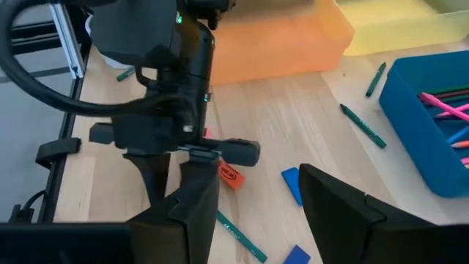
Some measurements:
Q1. Please tell me the depth of the blue eraser located at column 290, row 174 as seen from the camera.
1. 12.1 inches
2. 19.2 inches
A1. 1.

Q2. Please tell me the depth of the green pen located at column 350, row 114 as seen from the camera.
1. 7.1 inches
2. 13.9 inches
A2. 2.

Q3. Please tell me the depth of the green stick located at column 379, row 72 as seen from the camera.
1. 8.8 inches
2. 15.7 inches
3. 50.3 inches
4. 28.1 inches
A3. 2.

Q4. What's the left-right and up-down distance between where the gripper is pointing and the green stick located at column 379, row 72?
1. right 9.2 inches, up 0.5 inches
2. left 9.2 inches, up 0.5 inches
A4. 1.

Q5. In the camera on the hand, the blue eraser located at column 290, row 174 is how much up or down from the gripper center line?
1. up 4.1 inches
2. down 4.1 inches
A5. 2.

Q6. Is the green pen located at column 350, row 114 to the gripper's left or to its right?
1. right
2. left
A6. 1.

